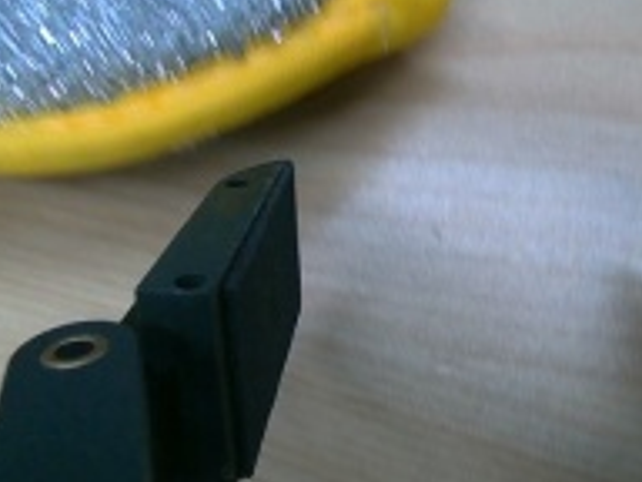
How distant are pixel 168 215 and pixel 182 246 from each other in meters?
0.053

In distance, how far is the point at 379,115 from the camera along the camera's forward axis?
129 millimetres

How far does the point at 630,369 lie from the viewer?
0.107m

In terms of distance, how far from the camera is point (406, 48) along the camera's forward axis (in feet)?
0.435

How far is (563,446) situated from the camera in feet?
0.346

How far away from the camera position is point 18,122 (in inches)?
4.53

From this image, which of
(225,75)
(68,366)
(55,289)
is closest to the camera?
(68,366)

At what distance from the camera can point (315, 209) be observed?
12.5 cm

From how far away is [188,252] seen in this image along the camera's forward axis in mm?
77

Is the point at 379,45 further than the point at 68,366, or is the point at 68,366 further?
the point at 379,45

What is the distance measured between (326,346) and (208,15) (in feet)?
0.176

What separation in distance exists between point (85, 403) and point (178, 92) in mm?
59

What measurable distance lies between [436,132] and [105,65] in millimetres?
54

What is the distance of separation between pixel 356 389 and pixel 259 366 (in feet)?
0.123

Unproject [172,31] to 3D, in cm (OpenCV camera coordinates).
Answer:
(-2.2, -3.1, 11.0)

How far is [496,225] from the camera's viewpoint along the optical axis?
118 millimetres

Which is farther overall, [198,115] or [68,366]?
[198,115]

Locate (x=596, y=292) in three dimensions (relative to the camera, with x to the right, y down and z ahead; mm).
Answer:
(44, 8, 112)

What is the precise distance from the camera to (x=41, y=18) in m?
0.115

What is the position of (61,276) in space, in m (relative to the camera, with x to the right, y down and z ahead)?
(-0.043, 0.006, 0.130)

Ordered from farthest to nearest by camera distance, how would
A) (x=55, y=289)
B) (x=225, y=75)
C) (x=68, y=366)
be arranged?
(x=55, y=289) > (x=225, y=75) > (x=68, y=366)
